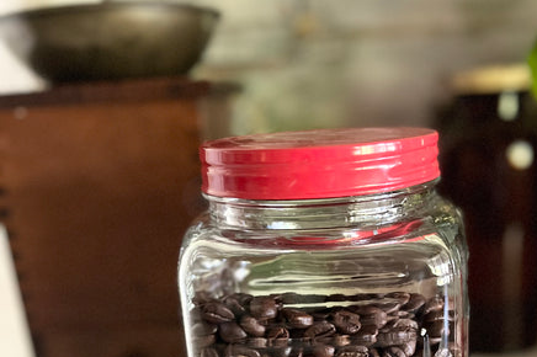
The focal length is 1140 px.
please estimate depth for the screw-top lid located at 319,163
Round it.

~41 cm.

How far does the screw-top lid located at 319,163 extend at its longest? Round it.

~8 cm.

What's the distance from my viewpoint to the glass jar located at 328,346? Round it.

~44 cm.

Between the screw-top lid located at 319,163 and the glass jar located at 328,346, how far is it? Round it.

~7 cm.

